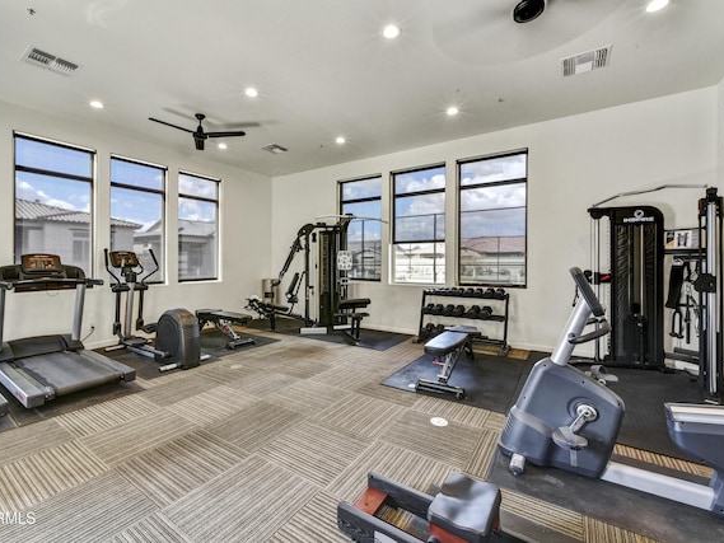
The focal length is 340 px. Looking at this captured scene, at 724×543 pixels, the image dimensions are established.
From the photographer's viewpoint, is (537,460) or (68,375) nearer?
(537,460)

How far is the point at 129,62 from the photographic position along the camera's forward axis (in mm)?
3421

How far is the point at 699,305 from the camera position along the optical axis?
3.43 metres

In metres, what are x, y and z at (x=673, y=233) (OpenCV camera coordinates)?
(3.69, -0.45, 4.11)

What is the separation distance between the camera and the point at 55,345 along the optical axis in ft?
13.4

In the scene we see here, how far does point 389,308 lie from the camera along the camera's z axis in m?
6.51

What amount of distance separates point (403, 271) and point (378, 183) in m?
1.85

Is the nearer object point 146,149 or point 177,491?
point 177,491

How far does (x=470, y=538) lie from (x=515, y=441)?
1081 mm

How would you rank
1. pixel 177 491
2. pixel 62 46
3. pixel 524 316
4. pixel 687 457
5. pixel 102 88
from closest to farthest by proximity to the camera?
pixel 177 491 < pixel 687 457 < pixel 62 46 < pixel 102 88 < pixel 524 316

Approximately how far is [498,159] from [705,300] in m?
3.25

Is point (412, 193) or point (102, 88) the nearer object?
point (102, 88)

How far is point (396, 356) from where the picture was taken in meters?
4.80

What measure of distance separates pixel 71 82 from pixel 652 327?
293 inches

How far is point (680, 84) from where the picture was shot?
13.2ft

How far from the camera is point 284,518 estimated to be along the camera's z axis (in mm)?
1782

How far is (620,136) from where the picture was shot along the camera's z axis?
14.9 feet

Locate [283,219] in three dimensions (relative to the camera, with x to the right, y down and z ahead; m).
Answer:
(-1.88, -1.23, 7.85)

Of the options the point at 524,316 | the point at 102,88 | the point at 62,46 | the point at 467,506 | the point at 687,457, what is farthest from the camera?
the point at 524,316

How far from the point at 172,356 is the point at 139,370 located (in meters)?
0.38

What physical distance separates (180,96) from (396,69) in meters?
2.70

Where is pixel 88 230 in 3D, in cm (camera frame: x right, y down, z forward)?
(-424, -63, 504)

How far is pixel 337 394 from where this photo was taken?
341 cm
